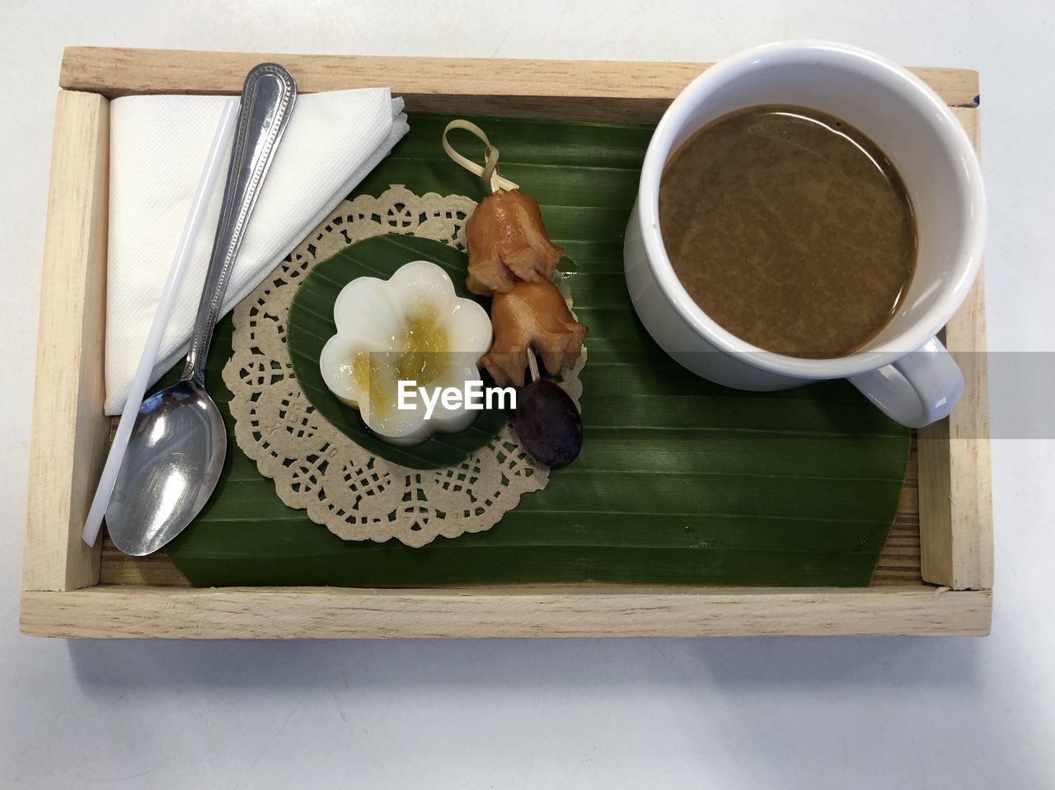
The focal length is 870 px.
(1) Determine the distance from the white plastic utensil seen at x=161, y=320 to the metal spoon seen at x=187, y=409.
Solution: 2.9 cm
(2) Give me the range from the camera to the metal spoon seen at x=187, y=409.
(A) 27.1 cm
(B) 12.6 cm
(C) 5.8 cm
(D) 2.7 cm
Solution: (A) 27.1 cm
(3) What's the distance to the white ceramic mug seen at x=930, y=190 from the camera position?
(A) 23.9 cm
(B) 52.0 cm
(C) 35.2 cm
Solution: (A) 23.9 cm
(4) What's the distance from my viewpoint to the folded napkin seen at x=172, y=184?
(A) 9.1 cm
(B) 47.1 cm
(C) 15.7 cm
(D) 27.2 cm
Solution: (D) 27.2 cm
